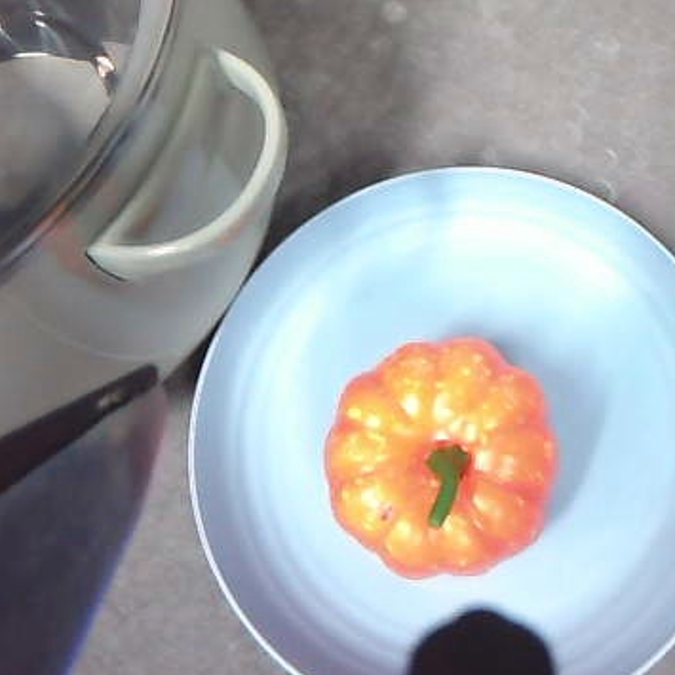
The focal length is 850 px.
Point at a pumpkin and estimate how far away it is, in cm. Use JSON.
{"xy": [438, 457], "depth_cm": 27.1}
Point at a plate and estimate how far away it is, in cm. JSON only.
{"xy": [605, 305], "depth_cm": 34.4}
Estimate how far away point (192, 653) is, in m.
0.31
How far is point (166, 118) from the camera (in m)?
0.25
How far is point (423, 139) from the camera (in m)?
0.38
